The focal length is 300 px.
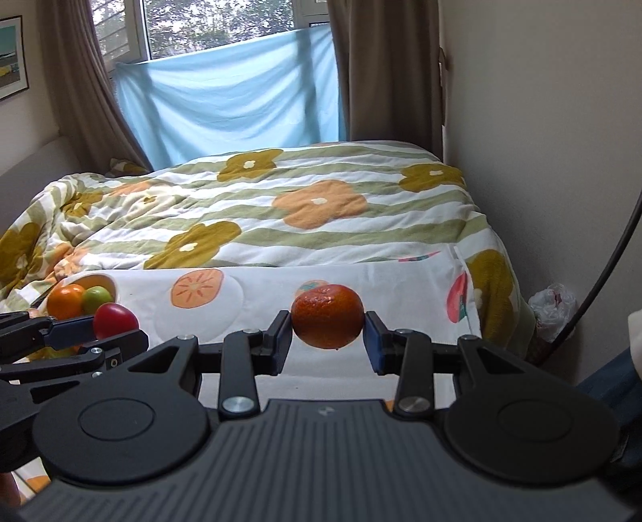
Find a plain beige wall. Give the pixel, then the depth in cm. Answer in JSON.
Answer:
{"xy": [541, 120], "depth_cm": 60.7}

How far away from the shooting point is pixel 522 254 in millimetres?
815

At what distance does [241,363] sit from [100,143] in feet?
6.720

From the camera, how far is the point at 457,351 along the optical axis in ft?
0.282

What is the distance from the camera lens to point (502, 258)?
605 millimetres

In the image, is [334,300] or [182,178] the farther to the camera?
[182,178]

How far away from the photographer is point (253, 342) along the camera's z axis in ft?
0.327

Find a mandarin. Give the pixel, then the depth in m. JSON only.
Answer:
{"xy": [327, 315], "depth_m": 0.127}

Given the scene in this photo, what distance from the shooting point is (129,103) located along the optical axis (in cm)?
136.4

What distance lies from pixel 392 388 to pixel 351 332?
17.1 cm

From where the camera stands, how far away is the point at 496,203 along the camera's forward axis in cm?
95.2

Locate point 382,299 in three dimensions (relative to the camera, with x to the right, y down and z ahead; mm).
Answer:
(70, 63, 350)

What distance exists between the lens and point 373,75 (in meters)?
1.222

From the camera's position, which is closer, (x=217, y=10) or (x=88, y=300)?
(x=88, y=300)

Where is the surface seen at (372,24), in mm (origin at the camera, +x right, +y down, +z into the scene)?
(217, -994, 1057)

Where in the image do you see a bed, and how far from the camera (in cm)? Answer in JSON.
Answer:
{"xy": [280, 224], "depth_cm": 83.0}

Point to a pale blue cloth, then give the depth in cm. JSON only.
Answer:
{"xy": [232, 96], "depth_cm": 142.3}

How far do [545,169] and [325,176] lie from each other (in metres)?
0.732

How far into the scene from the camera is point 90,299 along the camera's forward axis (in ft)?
1.034

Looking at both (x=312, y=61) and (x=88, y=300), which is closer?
(x=88, y=300)

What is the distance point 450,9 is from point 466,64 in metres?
0.291

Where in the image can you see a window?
(216, 24)
